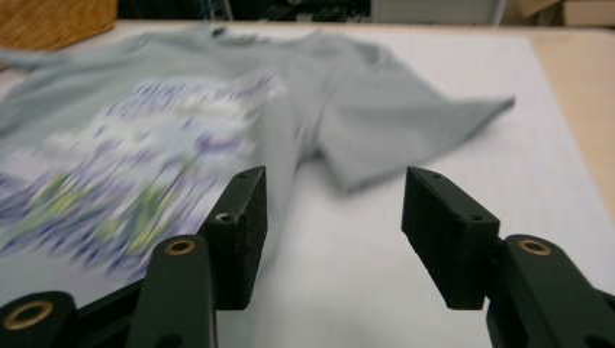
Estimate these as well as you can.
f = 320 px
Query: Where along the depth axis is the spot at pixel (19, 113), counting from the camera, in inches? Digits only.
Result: 12.8
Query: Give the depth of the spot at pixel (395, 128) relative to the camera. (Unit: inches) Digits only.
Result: 9.6
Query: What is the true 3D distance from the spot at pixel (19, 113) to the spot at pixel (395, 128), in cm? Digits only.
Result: 37.8
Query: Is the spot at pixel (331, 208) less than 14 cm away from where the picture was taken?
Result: nope
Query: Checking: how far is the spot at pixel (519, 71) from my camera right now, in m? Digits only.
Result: 0.305
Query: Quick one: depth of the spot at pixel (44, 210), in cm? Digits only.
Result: 20.5
